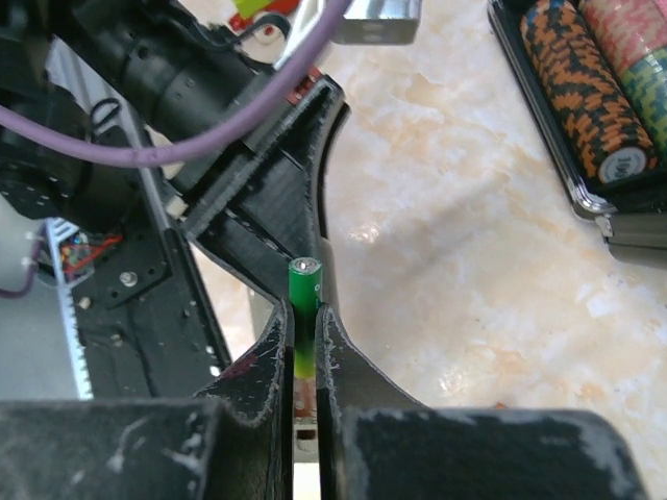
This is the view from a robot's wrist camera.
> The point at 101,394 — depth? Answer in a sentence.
The point at 101,394 sits about 0.367 meters away.
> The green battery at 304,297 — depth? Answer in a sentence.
The green battery at 304,297 sits about 0.135 meters away.
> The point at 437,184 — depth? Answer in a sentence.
The point at 437,184 sits about 0.353 meters away.
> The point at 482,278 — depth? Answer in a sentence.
The point at 482,278 sits about 0.319 meters away.
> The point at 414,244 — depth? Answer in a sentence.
The point at 414,244 sits about 0.342 meters away.
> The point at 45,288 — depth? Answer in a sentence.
The point at 45,288 sits about 0.431 meters away.
